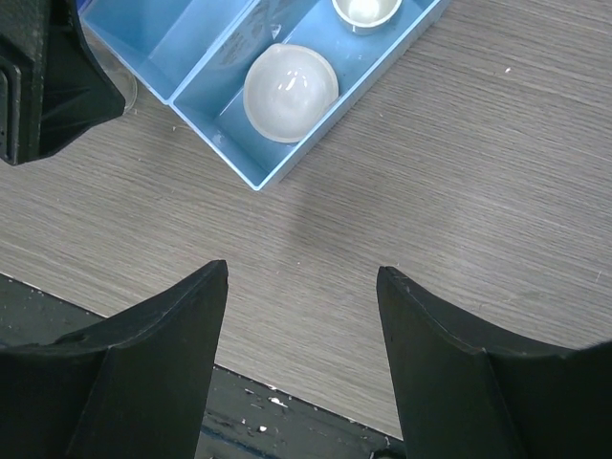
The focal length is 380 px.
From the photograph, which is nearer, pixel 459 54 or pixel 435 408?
pixel 435 408

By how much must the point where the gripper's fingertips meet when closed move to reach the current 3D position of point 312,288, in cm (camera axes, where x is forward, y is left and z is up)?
(14.5, -0.7, -2.9)

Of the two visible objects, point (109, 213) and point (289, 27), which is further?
point (109, 213)

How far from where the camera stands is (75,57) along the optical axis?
176 millimetres

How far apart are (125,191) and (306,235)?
153 millimetres

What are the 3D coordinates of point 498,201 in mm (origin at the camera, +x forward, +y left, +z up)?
(270, -139, 20)

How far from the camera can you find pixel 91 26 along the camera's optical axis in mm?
216

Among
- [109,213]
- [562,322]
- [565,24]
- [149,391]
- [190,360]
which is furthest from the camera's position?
[109,213]

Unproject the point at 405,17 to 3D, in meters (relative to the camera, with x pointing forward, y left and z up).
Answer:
(0.259, -0.069, 0.148)

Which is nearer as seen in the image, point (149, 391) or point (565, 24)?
point (149, 391)

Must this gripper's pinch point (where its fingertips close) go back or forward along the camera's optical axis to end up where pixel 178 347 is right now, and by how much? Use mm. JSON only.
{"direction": "back", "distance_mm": 54}

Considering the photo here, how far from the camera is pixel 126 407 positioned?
0.068 metres

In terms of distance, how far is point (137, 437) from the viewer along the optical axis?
2.95 inches

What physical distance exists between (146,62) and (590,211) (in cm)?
33.2

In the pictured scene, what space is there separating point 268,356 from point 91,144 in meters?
0.226

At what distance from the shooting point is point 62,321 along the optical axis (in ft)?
1.069

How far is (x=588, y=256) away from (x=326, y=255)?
18.9 cm

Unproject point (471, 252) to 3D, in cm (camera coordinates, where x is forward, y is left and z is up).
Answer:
(27.6, -12.2, -1.8)

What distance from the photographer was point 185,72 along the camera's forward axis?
11.16 inches

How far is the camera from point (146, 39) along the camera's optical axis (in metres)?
0.270

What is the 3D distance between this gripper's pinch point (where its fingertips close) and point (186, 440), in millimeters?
69

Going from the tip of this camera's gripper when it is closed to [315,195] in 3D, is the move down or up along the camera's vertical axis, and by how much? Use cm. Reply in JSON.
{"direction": "up", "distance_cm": 4.3}

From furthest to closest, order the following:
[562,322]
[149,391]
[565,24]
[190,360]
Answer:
[562,322]
[565,24]
[190,360]
[149,391]

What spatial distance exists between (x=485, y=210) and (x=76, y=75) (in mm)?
267

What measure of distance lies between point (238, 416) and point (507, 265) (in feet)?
0.814

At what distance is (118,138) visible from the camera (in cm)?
30.0

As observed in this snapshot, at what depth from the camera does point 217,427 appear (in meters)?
0.319
